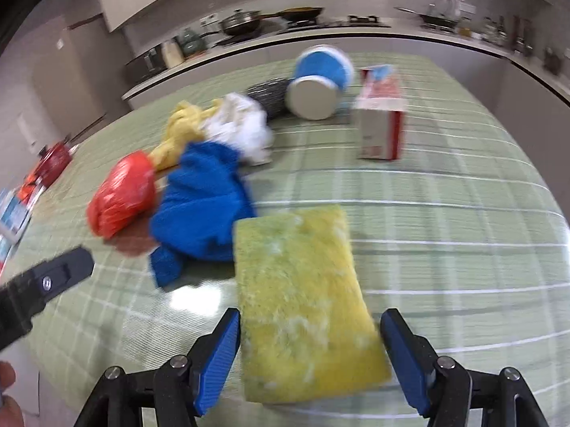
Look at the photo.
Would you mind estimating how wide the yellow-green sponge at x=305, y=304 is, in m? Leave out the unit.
0.058

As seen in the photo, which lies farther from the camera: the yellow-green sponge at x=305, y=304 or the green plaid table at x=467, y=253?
green plaid table

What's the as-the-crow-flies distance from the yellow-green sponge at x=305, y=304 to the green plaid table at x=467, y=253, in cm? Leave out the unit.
10.3

